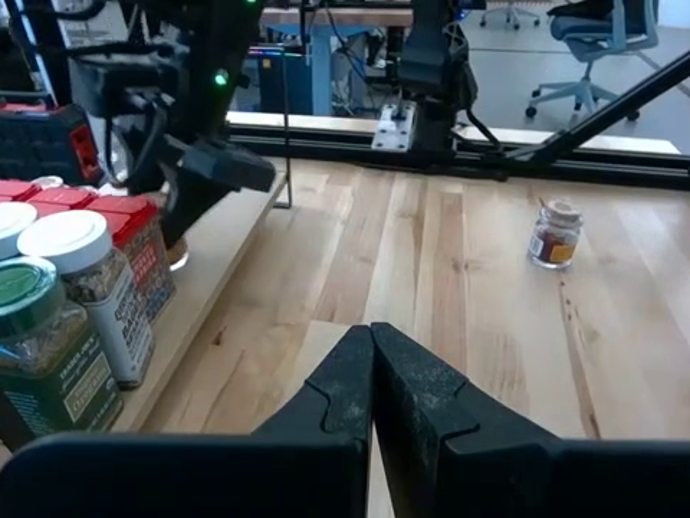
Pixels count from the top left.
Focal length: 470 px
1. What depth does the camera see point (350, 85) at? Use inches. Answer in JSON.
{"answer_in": 108}
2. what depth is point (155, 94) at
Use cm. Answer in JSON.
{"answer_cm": 31}
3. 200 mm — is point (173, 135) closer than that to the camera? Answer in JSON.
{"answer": false}
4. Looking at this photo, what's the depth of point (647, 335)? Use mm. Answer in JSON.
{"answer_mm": 402}
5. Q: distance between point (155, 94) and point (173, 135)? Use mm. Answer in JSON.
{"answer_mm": 29}
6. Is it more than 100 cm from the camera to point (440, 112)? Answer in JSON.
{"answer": false}
